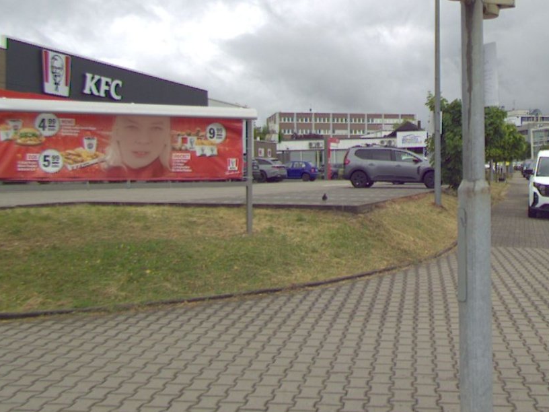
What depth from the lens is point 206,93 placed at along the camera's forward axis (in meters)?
43.4

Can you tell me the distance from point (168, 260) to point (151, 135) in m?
1.86

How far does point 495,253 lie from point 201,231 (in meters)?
4.19

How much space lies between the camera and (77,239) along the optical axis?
862 cm

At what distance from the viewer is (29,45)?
28754 millimetres

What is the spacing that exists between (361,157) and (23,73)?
14048 millimetres

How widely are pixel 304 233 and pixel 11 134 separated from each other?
12.6 feet

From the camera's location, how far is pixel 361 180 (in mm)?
26147

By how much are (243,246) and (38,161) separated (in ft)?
8.53

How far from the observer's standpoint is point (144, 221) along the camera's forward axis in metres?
9.79

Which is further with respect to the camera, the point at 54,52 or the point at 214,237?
the point at 54,52

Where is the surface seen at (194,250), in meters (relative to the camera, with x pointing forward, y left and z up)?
(8.23, 0.91, -0.49)

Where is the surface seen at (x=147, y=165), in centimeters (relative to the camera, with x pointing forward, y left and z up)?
(888, 158, 50)

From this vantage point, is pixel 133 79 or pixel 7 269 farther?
pixel 133 79

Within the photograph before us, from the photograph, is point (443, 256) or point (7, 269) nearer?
point (7, 269)

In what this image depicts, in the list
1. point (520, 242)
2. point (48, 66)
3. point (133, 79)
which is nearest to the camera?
point (520, 242)

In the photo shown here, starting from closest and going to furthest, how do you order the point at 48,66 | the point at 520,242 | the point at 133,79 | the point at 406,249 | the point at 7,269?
the point at 7,269 < the point at 406,249 < the point at 520,242 < the point at 48,66 < the point at 133,79

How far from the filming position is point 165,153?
8.95 metres

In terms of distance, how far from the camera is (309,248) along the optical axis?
8.81m

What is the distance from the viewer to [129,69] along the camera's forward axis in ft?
116

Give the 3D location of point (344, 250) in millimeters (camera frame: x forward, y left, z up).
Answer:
(8882, -939, -572)

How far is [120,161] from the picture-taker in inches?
344

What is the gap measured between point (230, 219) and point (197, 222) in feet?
1.63
